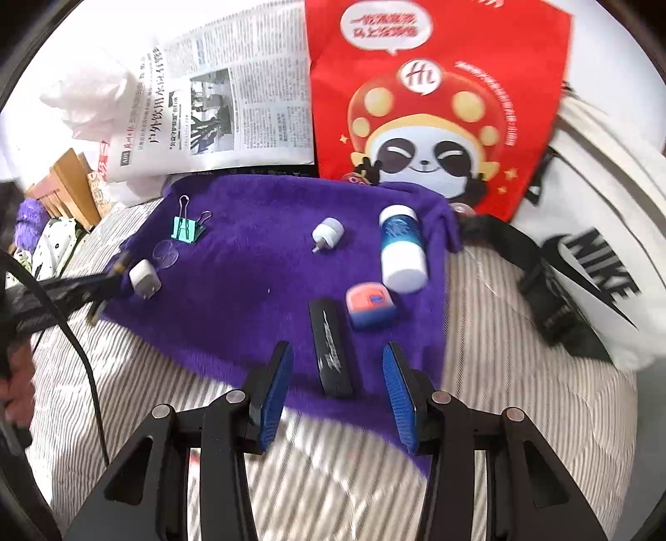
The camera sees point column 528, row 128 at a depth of 14.9 cm.
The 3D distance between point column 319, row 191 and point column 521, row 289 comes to 23.4 cm.
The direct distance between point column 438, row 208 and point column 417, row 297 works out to 8.6 cm.
